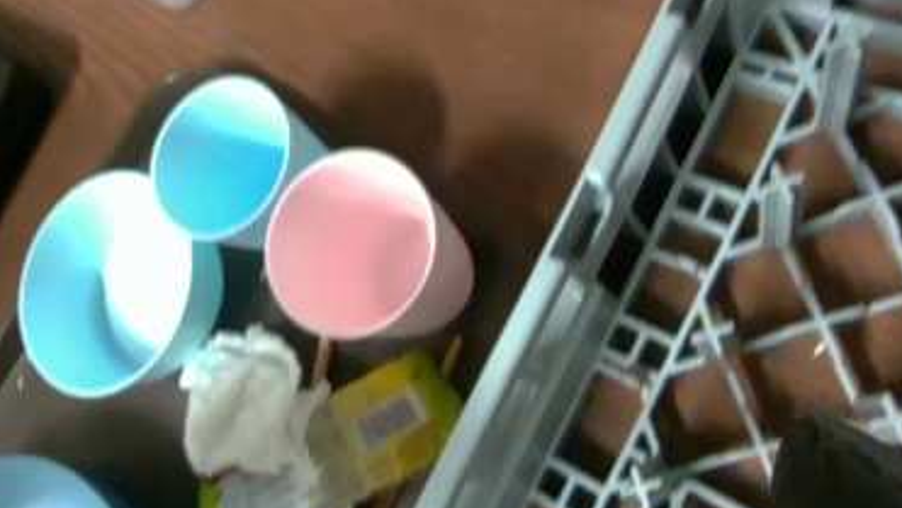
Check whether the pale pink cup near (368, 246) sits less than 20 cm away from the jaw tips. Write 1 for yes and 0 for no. 0
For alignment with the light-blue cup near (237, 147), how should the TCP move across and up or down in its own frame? left by 7.3 cm; down by 7.4 cm
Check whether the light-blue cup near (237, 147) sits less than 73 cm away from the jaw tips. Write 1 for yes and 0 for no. 1
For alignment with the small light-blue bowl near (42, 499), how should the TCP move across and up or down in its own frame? left by 18.9 cm; down by 26.8 cm
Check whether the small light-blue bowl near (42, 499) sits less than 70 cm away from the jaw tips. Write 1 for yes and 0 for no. 1
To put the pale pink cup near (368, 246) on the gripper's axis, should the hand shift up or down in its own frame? down
